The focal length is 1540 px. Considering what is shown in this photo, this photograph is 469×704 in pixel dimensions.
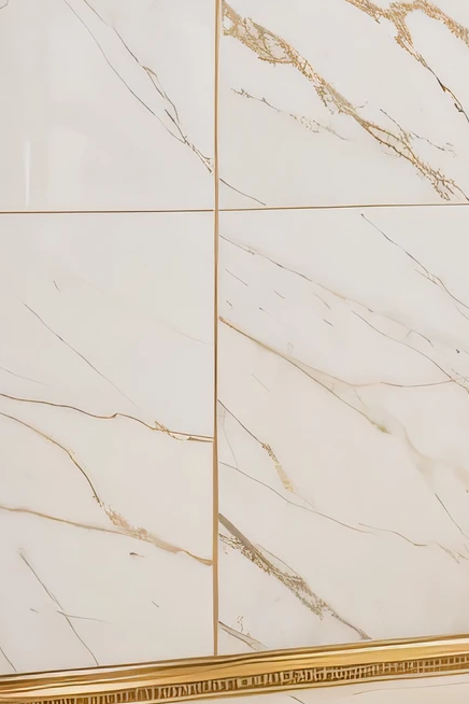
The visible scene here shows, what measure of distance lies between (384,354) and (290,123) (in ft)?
1.53

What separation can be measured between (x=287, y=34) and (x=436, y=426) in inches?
30.9

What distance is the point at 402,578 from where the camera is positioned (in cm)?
293

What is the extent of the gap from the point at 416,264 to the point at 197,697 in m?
0.88

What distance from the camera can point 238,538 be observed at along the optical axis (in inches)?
110

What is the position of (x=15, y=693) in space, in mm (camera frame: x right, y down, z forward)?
(-377, 586, 2675)

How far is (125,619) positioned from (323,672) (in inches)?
15.5

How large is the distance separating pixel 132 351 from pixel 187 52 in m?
0.53

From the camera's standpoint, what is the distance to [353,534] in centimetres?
288

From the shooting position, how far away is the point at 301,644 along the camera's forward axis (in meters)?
2.87

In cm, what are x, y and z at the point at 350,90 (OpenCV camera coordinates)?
(21, -47, 279)

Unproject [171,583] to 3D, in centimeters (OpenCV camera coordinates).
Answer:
(-11, 41, 276)

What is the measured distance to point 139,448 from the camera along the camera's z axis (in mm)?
2721

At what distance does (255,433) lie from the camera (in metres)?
2.80

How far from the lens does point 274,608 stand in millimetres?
2841

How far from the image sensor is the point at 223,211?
8.96ft

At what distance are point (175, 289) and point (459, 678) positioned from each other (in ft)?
3.01

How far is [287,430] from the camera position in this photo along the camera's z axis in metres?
2.82
